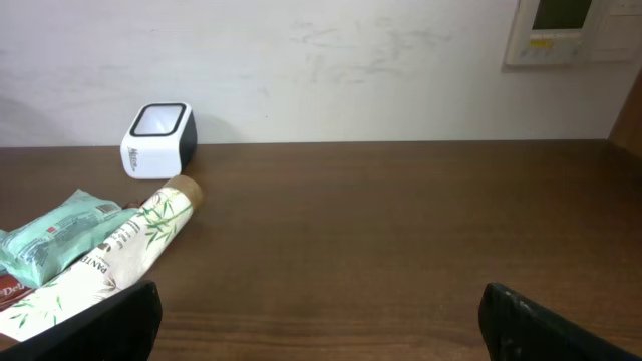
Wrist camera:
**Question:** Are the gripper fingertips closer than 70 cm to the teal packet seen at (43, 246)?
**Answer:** Yep.

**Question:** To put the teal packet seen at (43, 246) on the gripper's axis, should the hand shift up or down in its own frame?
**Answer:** Down.

